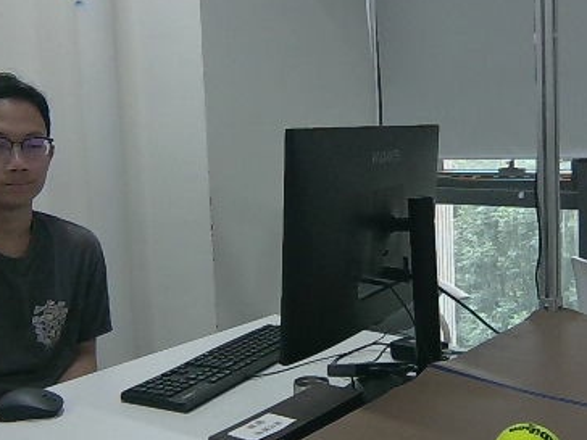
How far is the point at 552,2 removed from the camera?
1.21m

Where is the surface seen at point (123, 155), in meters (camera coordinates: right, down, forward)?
(-0.542, -0.208, 2.461)

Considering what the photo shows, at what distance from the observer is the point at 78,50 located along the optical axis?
2.37 metres

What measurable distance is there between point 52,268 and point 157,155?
0.82m

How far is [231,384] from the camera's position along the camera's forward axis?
130.1 cm

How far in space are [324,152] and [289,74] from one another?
4.925 feet

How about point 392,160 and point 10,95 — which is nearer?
point 392,160

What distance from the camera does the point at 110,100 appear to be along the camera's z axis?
94.65 inches

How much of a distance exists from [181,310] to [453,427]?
164.9cm

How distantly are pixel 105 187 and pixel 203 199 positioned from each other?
1.187ft

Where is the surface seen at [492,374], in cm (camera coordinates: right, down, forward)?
(27.0, 21.1, 100.3)

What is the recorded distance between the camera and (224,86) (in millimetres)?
2277

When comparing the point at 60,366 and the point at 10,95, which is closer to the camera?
the point at 10,95

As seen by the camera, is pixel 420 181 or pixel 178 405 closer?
pixel 178 405

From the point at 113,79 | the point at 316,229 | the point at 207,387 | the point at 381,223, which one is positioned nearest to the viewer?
the point at 316,229

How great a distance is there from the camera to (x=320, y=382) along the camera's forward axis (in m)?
1.11

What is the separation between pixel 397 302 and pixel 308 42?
1.47m

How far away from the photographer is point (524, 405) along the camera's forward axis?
2.928 feet

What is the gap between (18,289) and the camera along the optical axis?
5.130 ft

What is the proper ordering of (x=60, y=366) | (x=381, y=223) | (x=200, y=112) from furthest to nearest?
1. (x=200, y=112)
2. (x=60, y=366)
3. (x=381, y=223)

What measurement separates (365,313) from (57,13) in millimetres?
1667

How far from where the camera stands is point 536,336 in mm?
1160

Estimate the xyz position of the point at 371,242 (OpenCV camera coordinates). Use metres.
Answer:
(0.122, 0.035, 1.160)
